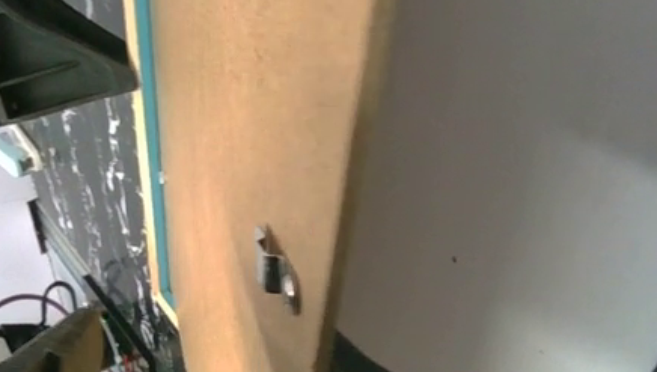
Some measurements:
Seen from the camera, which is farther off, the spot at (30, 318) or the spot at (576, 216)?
the spot at (30, 318)
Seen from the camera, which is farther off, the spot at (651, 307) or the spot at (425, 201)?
the spot at (425, 201)
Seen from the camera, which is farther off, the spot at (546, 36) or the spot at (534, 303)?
the spot at (534, 303)
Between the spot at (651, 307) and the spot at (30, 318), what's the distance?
99.6cm
